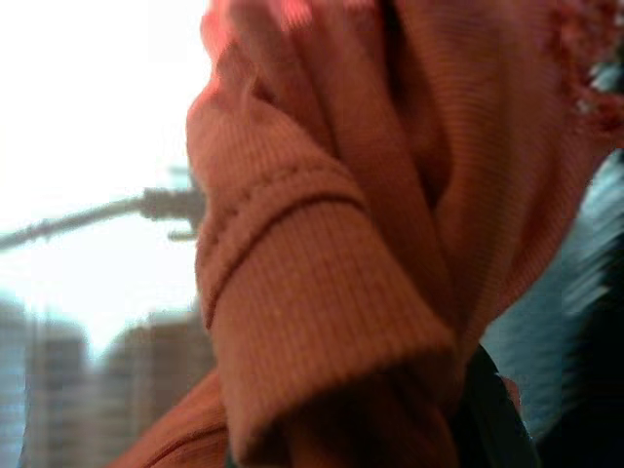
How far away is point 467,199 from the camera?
7.7 cm

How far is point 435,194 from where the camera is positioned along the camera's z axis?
0.264 feet

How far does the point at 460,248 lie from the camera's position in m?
0.078

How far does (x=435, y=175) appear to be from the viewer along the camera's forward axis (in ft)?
0.264
